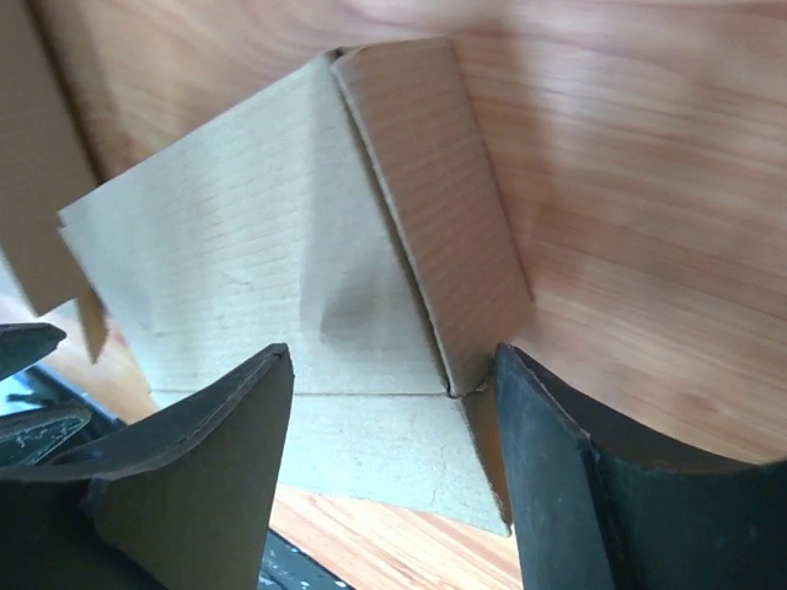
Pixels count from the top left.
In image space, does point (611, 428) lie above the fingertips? No
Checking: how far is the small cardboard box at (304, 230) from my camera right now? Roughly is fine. Around 6 inches
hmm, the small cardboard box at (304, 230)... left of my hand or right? Left
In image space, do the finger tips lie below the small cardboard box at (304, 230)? Yes
